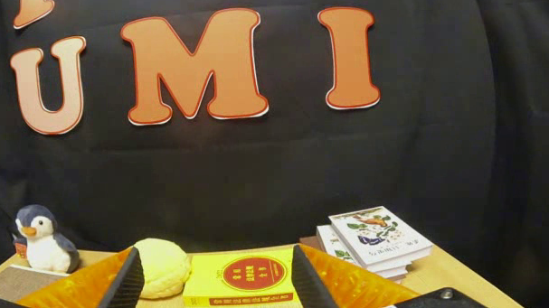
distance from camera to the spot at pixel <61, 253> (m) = 0.52
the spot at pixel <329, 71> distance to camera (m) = 0.75
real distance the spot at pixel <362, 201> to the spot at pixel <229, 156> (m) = 0.42
